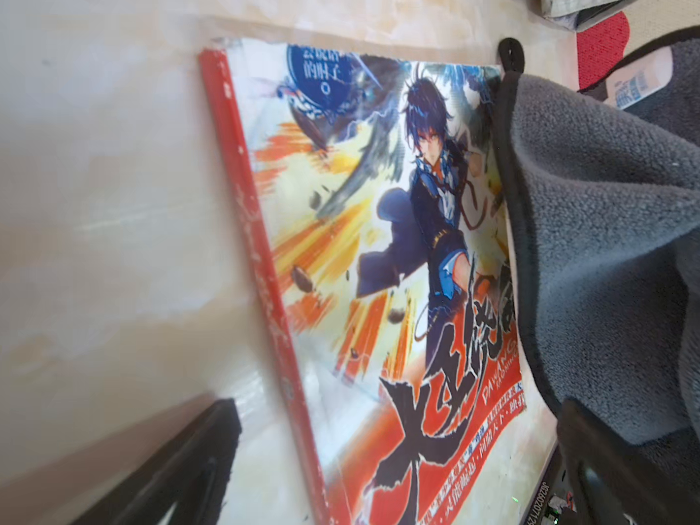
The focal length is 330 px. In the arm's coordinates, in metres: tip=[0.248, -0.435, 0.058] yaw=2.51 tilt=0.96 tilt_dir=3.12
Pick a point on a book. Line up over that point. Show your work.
Book: pixel (359, 159)
Spot straight below the gripper: (331, 381)
Error right in the image ≈ 0.012 m
Error up in the image ≈ 0.075 m
Image right, in the arm's axes = (cos(yaw), sin(yaw)) = (cos(2.51), sin(2.51)) = (-0.807, 0.590)
Image up, in the arm's axes = (-sin(yaw), cos(yaw)) = (-0.590, -0.807)
Move = error right * image right + error up * image up = 0.012 * (-0.807, 0.590) + 0.075 * (-0.590, -0.807) = (-0.054, -0.053) m
Goal = tip + move = (0.248, -0.435) + (-0.054, -0.053) = (0.194, -0.488) m
Distance to move = sqrt((-0.054)^2 + (-0.053)^2) = 0.076 m
Already lined up (within 0.02 m)? 0.076 >= 0.02, so no
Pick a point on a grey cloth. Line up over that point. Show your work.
Grey cloth: pixel (681, 227)
Spot straight below the gripper: (331, 381)
Error right in the image ≈ 0.094 m
Error up in the image ≈ 0.049 m
Image right, in the arm's axes = (cos(yaw), sin(yaw)) = (cos(2.51), sin(2.51)) = (-0.807, 0.590)
Image up, in the arm's axes = (-sin(yaw), cos(yaw)) = (-0.590, -0.807)
Move = error right * image right + error up * image up = 0.094 * (-0.807, 0.590) + 0.049 * (-0.590, -0.807) = (-0.105, 0.016) m
Goal = tip + move = (0.248, -0.435) + (-0.105, 0.016) = (0.143, -0.419) m
Distance to move = sqrt((-0.105)^2 + 0.016^2) = 0.106 m
Already lined up (within 0.02 m)? 0.106 >= 0.02, so no
